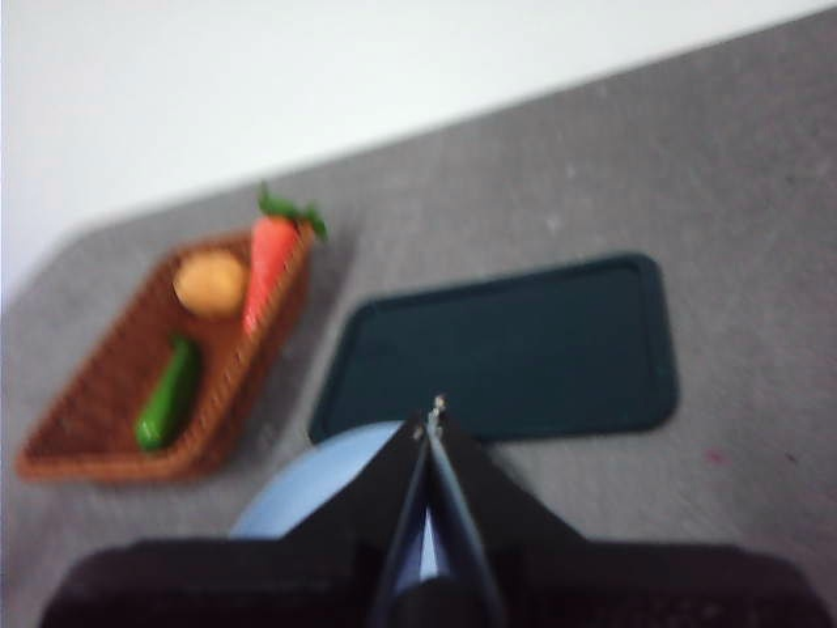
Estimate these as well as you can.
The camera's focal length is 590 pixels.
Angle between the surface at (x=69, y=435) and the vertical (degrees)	10 deg
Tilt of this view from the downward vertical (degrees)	50 deg
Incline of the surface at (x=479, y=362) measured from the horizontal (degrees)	0 deg
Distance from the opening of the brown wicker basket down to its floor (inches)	2.2 inches
